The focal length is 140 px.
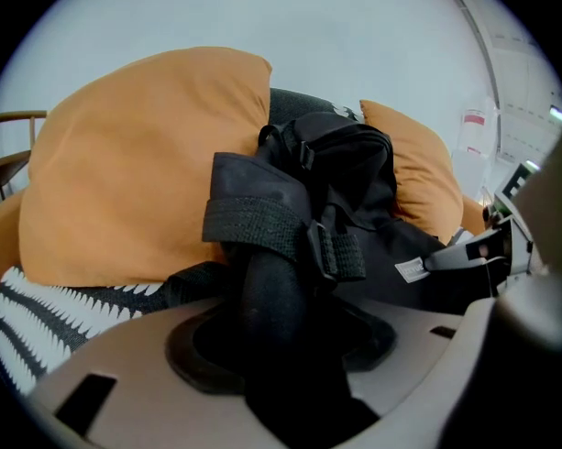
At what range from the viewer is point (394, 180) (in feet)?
0.763

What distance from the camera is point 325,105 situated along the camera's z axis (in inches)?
10.47

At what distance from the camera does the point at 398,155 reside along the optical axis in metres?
0.229

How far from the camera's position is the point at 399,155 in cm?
22.8

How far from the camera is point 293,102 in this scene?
0.244 m

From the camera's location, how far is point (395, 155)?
9.15 inches
